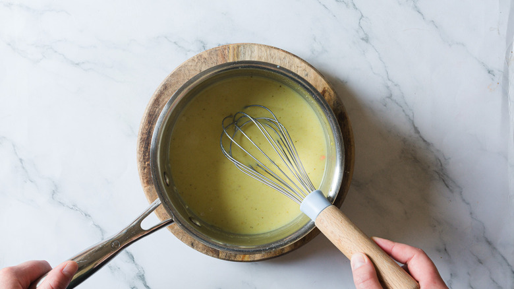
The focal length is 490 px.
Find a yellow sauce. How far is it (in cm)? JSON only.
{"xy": [220, 174], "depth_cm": 48.9}
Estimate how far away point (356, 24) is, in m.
0.529
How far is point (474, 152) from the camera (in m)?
0.528
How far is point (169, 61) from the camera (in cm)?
52.8
